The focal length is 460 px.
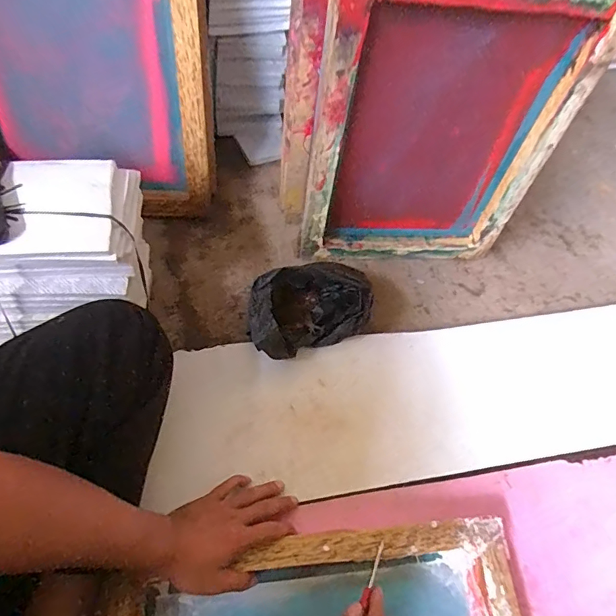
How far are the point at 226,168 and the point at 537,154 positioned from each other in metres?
0.558

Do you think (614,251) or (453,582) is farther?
(614,251)

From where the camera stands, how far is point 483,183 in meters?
0.745

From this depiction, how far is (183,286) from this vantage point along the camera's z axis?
773 millimetres

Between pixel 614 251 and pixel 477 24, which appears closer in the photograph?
pixel 477 24

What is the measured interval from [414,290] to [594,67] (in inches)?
15.82

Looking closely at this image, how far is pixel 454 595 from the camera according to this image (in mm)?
573

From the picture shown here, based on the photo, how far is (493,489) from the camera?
0.639 metres

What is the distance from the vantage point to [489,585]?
21.83 inches

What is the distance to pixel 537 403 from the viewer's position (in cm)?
72.5

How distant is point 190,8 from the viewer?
2.047 feet

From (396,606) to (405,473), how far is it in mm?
160

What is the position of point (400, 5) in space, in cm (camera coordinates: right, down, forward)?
(10.0, -32.8, 49.6)

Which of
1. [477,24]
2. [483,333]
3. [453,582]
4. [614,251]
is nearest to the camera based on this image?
[477,24]

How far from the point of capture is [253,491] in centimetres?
58.6

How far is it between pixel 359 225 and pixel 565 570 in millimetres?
589

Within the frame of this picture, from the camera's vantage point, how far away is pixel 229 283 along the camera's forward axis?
793 millimetres

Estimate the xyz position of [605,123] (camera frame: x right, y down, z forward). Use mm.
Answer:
(694, -431, 1067)

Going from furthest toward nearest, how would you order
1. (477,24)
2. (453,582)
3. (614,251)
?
1. (614,251)
2. (453,582)
3. (477,24)

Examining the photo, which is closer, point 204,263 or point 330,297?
point 330,297

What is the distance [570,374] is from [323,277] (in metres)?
0.438

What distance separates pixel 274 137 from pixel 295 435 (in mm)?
598

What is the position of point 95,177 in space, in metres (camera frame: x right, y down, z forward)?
(-0.266, -0.164, 0.574)
